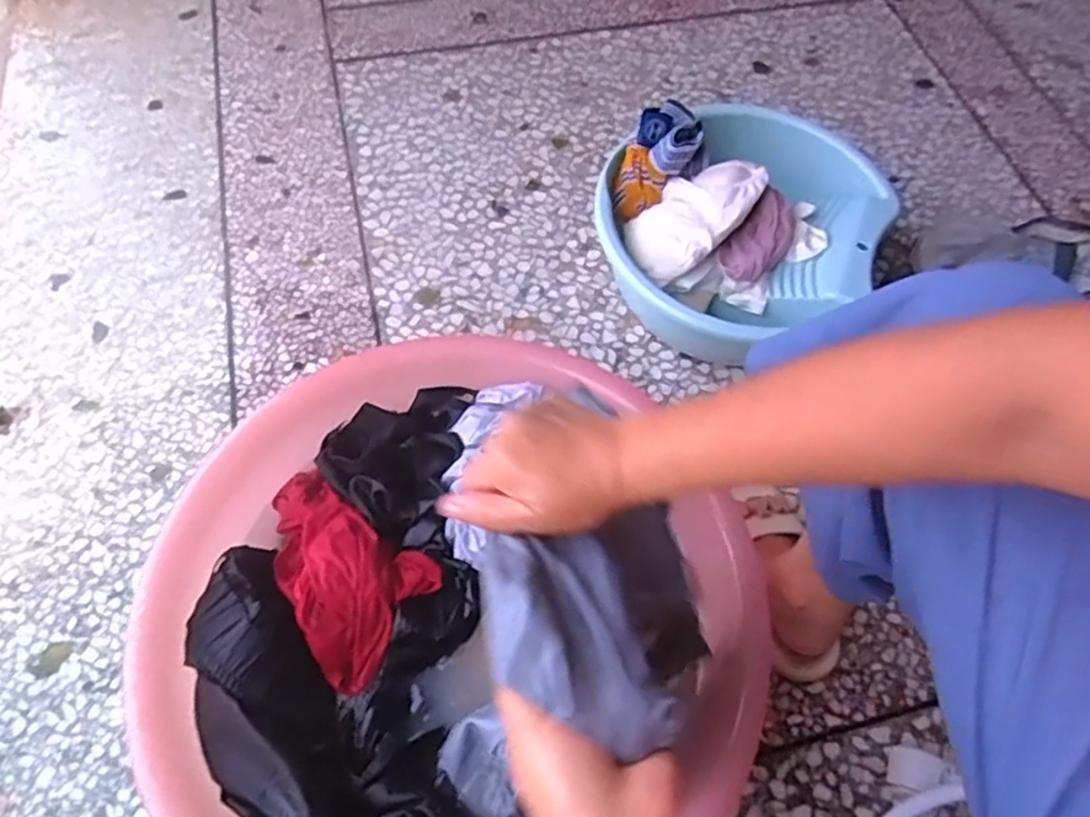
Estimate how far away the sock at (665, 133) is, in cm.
84.4
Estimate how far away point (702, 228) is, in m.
0.800
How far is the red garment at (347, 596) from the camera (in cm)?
61.5
